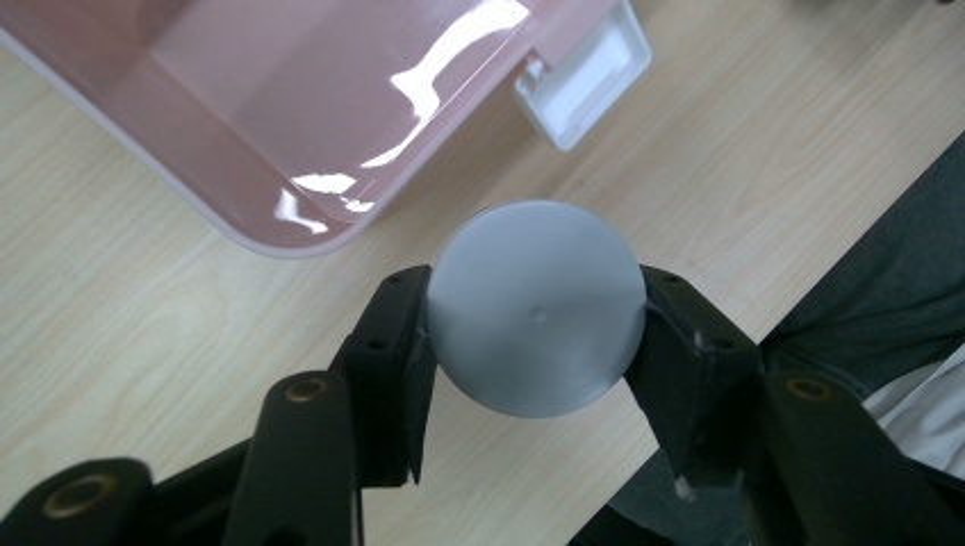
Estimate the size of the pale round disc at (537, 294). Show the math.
Real size ≈ 3.7 cm
Endpoints: (537, 201), (537, 415)
Size in the image = 415 - 201 = 214 px
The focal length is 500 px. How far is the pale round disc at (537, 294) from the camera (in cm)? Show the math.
Distance from the camera = focal length × real size / size in the image = 500 × 3.7 / 214 = 8.6 cm
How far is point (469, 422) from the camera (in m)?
0.282
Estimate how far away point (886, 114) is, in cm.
30.1
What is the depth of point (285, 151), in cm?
24.7
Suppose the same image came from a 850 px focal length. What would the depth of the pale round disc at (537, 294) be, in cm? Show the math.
Distance from the camera = focal length × real size / size in the image = 850 × 3.7 / 214 = 14.7 cm
